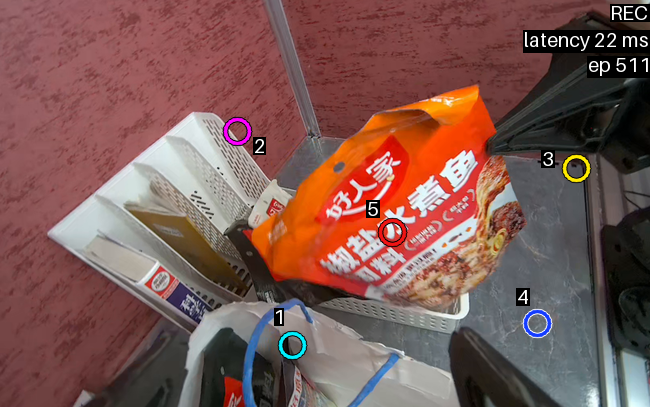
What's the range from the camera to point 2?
~70 centimeters

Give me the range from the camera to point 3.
~58 centimeters

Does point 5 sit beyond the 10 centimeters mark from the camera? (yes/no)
Yes

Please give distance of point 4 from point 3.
~35 centimeters

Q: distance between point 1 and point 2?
~55 centimeters

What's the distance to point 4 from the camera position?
~43 centimeters

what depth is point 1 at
~29 centimeters

